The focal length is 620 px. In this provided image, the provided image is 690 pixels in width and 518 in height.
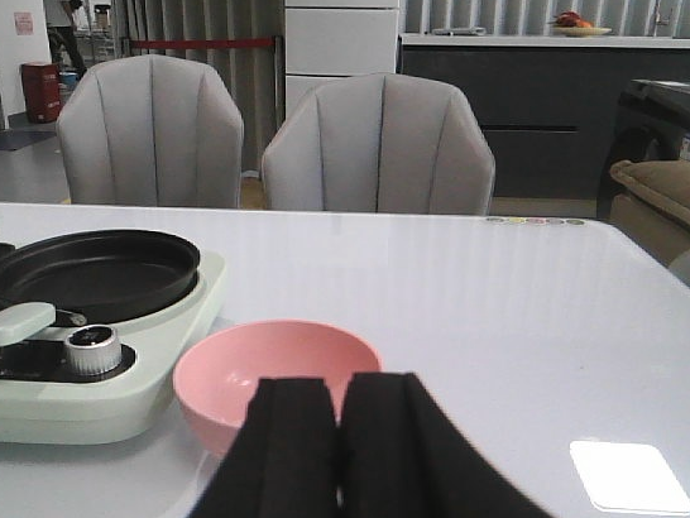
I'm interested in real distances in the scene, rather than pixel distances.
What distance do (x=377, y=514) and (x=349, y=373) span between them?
35.5 cm

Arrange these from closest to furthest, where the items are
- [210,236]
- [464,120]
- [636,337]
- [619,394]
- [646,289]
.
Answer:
1. [619,394]
2. [636,337]
3. [646,289]
4. [210,236]
5. [464,120]

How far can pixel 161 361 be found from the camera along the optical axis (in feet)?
1.317

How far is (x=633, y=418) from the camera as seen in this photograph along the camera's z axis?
463mm

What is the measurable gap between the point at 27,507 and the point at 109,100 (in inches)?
61.13

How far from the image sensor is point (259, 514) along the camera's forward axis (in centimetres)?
7.9

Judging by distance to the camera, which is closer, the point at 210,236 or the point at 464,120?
the point at 210,236

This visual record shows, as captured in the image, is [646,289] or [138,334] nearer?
[138,334]

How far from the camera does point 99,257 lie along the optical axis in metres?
0.573

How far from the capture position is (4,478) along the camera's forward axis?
38.3cm

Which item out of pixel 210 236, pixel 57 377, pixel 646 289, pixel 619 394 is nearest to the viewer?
pixel 57 377

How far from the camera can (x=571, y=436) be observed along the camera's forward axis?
440 mm

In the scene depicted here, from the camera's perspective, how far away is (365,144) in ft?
4.515

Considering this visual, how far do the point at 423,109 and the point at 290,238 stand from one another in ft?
2.124

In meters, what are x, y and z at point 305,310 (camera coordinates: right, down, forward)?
(-0.039, 0.051, 0.613)

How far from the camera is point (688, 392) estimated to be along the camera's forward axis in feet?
1.636

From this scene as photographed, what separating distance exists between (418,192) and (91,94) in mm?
969

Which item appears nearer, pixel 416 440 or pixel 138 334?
pixel 416 440

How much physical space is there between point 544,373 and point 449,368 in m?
0.076

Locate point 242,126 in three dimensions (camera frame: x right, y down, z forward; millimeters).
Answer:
(-287, -368, 1722)

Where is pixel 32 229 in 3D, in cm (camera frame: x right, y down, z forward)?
(-41.8, -4.0, 82.3)

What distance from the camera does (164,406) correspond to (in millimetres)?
399
